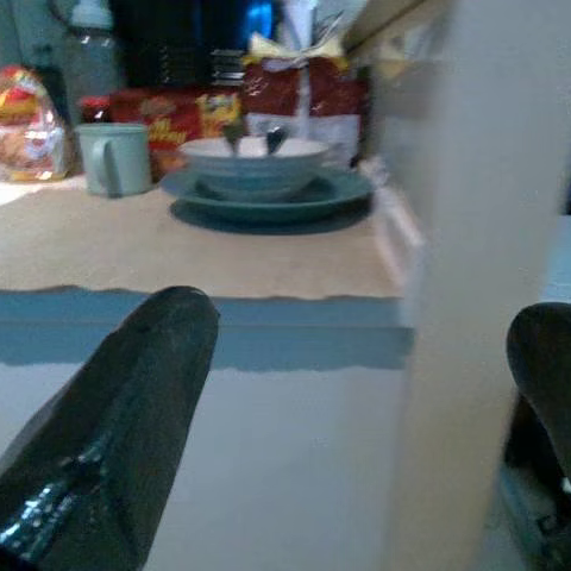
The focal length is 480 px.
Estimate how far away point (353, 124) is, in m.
0.654
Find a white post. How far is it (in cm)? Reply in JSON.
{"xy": [495, 238], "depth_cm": 34.6}
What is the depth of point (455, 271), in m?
0.359
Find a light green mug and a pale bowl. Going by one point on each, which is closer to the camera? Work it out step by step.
Light green mug: at (114, 156), depth ≈ 57.2 cm
Pale bowl: at (255, 164), depth ≈ 46.5 cm
Depths: 46.5 < 57.2
Closer: pale bowl
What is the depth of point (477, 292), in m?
0.365
